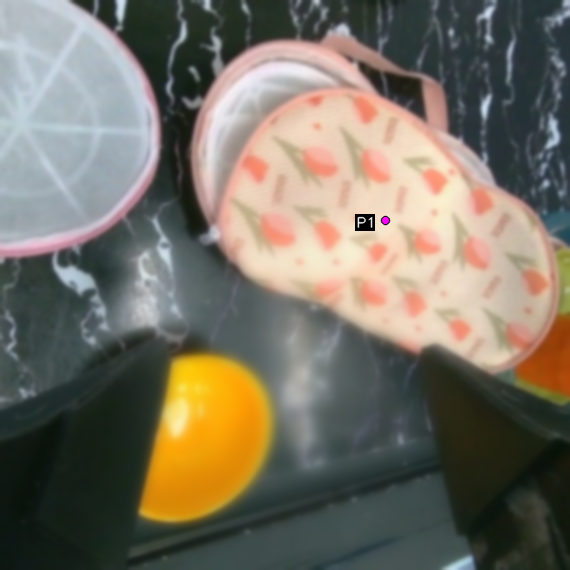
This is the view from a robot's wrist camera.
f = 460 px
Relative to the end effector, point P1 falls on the right.
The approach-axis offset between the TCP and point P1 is 197 mm.
